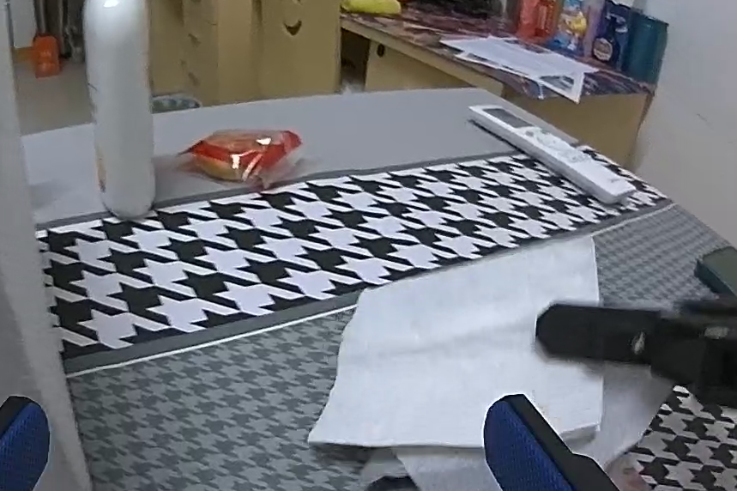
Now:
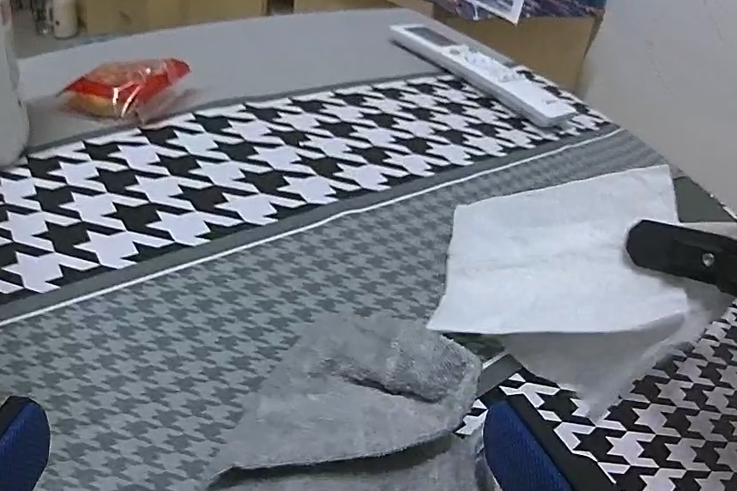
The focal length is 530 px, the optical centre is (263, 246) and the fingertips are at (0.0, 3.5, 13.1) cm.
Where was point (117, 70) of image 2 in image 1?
[238, 138]
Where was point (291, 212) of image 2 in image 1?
[402, 275]
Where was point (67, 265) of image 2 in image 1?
[210, 310]
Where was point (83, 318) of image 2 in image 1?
[231, 356]
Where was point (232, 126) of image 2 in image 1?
[342, 196]
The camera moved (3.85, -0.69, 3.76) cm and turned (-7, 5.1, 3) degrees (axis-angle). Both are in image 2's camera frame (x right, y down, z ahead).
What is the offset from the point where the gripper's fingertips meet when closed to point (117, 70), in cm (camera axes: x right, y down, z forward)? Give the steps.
Same point in image 1: (238, 138)
Lens distortion: too large to triangulate
Depth: about 33.1 cm
Right of the camera: about -9.8 cm
Down from the camera: about -11.7 cm
Offset = (right, down, depth) - fingertips = (-9.8, -11.7, 33.1) - (0.0, 3.5, 13.1) = (-9.8, -15.2, 20.0) cm
If I closed now, would that point be between the fingertips? no
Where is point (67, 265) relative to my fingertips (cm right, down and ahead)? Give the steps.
Same point in image 1: (210, 310)
Lens distortion: too large to triangulate
Depth: about 22.7 cm
Right of the camera: about -8.9 cm
Down from the camera: about 0.9 cm
Offset = (right, down, depth) - fingertips = (-8.9, 0.9, 22.7) - (0.0, 3.5, 13.1) = (-8.9, -2.6, 9.6) cm
If I closed now, would that point be between the fingertips? no
